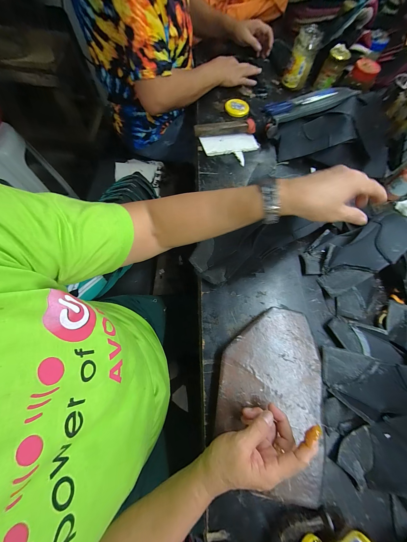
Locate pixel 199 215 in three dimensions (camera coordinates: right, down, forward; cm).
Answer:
(-0.6, -8.2, 29.2)

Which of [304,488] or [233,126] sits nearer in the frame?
[304,488]

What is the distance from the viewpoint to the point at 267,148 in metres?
0.564

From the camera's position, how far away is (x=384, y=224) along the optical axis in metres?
0.384

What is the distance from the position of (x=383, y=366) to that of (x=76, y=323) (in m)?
0.465

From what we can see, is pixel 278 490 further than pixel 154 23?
No

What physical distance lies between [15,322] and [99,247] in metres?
0.100

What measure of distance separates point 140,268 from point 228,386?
448 millimetres

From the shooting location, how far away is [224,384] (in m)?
0.326

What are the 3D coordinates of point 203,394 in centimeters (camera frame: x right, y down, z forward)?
(0.0, 20.7, 33.6)

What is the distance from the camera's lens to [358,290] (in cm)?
42.1

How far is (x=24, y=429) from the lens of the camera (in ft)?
0.511

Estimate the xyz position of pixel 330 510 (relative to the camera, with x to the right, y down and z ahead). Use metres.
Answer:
(0.187, 0.352, 0.292)

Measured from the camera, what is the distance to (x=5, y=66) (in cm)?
103.2

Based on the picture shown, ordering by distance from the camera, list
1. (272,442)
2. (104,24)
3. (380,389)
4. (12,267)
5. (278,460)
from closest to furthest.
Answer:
(12,267) < (278,460) < (272,442) < (380,389) < (104,24)

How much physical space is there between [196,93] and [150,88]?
0.138m

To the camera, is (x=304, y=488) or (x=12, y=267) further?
(x=304, y=488)

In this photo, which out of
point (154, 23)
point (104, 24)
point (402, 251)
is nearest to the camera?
point (402, 251)

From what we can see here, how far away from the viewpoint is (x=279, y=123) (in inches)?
21.12

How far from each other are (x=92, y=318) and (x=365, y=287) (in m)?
0.517

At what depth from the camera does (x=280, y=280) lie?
422mm

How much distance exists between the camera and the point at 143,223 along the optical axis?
0.977 feet

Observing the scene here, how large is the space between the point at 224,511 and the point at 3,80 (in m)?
1.981
